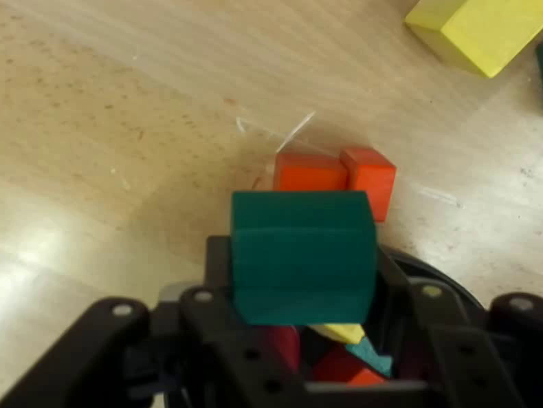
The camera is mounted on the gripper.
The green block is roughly four centimetres across.
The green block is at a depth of fifteen centimetres.
